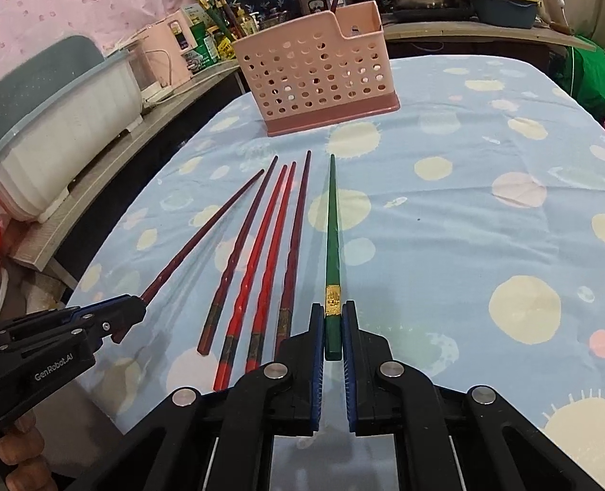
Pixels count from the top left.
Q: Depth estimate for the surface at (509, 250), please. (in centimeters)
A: 15.9 cm
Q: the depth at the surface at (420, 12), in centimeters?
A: 67.2 cm
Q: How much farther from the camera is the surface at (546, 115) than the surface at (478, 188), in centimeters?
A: 3.4 cm
